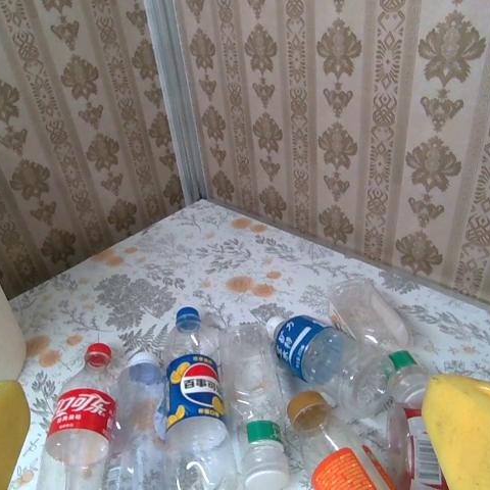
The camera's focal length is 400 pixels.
If a robot used the blue-labelled bottle @ (194, 392)'s position as its estimate of where the red-labelled bottle @ (86, 419) is, which way would that estimate be off in the image, right or left?
right
False or true: from the camera, it is false that the blue-labelled bottle @ (194, 392) is right of the red-labelled bottle @ (86, 419)?
false
Would a rightward sideways sweep of the gripper, in the camera's view, be the direction that could clip the orange-labelled bottle @ (340, 473)?
yes
Does moving the orange-labelled bottle @ (340, 473) to the image centre require increasing its x-coordinate?
no
